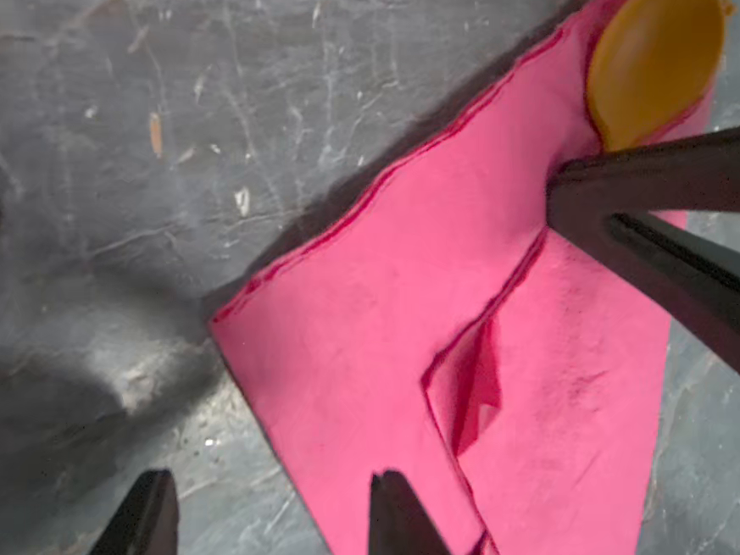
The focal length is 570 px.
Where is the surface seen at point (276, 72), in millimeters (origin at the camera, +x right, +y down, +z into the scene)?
(-18, -38, 107)

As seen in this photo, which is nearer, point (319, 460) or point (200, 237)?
point (200, 237)

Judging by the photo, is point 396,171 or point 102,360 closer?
point 102,360

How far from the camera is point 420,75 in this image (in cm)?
13.2

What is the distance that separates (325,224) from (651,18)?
11.4cm

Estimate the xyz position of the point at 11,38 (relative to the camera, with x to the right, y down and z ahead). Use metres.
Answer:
(-0.055, -0.034, 0.075)

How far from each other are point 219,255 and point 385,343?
49 mm

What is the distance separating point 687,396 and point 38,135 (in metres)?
0.26

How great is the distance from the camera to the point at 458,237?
0.487 feet

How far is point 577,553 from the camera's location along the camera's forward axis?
19.9cm

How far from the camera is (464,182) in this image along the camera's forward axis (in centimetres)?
14.6

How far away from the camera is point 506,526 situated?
17.9cm

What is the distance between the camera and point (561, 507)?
189 millimetres

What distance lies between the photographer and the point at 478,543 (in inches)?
6.99

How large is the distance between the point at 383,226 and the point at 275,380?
40 millimetres

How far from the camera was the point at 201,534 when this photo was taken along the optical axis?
119 millimetres

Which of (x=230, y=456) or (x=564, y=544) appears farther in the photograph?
(x=564, y=544)

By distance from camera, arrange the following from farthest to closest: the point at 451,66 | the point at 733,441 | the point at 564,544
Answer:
the point at 733,441 > the point at 564,544 > the point at 451,66

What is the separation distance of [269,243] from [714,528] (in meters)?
0.27

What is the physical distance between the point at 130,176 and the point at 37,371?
0.03 m

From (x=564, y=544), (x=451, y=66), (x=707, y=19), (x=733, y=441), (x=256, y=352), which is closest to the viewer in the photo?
(x=256, y=352)

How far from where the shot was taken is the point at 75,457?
0.10 metres

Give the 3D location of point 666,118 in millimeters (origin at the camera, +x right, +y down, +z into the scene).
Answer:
(85, -45, 179)
